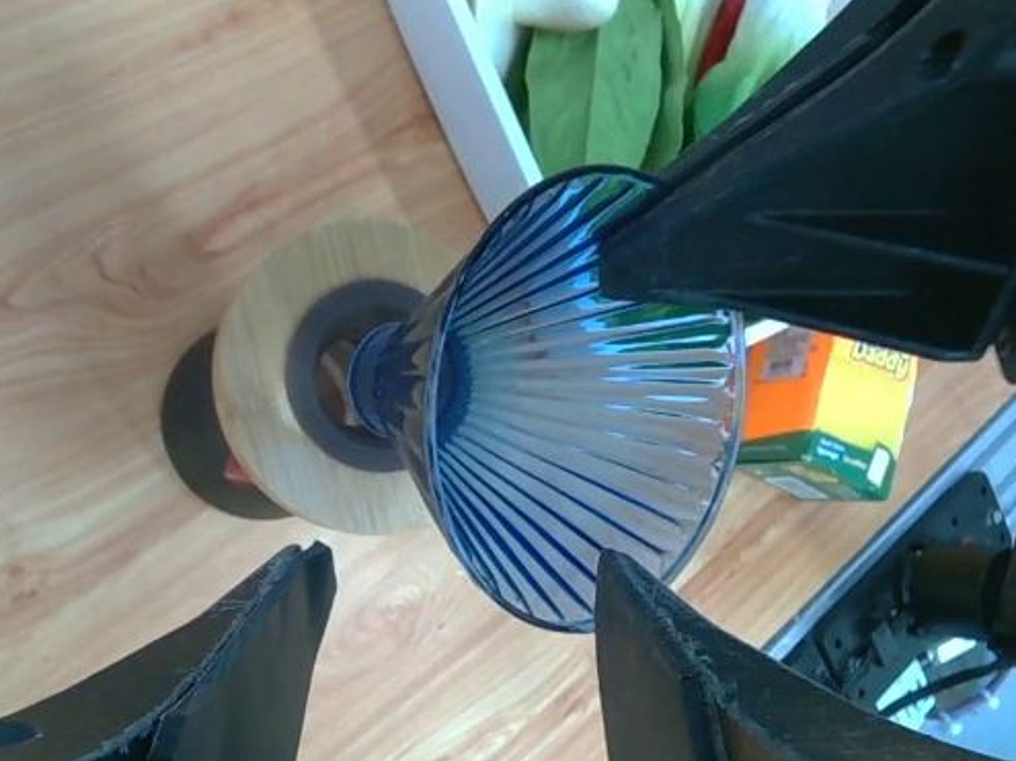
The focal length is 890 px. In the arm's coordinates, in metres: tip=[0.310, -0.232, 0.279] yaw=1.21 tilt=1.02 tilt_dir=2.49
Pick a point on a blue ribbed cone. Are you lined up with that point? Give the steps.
Blue ribbed cone: pixel (551, 394)
Where the gripper would land if lowered straight down: (187, 532)
Offset right in the picture ~ 0.053 m
Offset up in the picture ~ 0.039 m
Picture right, in the arm's axes = (cos(yaw), sin(yaw)) = (cos(1.21), sin(1.21)) = (0.353, 0.936)
Picture up, in the arm's axes = (-sin(yaw), cos(yaw)) = (-0.936, 0.353)
Move = offset right * picture right + offset up * picture up = 0.053 * (0.353, 0.936) + 0.039 * (-0.936, 0.353) = (-0.018, 0.063) m
Goal = tip + move = (0.310, -0.232) + (-0.018, 0.063) = (0.292, -0.169) m
Length of the move = sqrt((-0.018)**2 + 0.063**2) = 0.066 m
Lined up (within 0.02 m)? 0.066 >= 0.02, so no
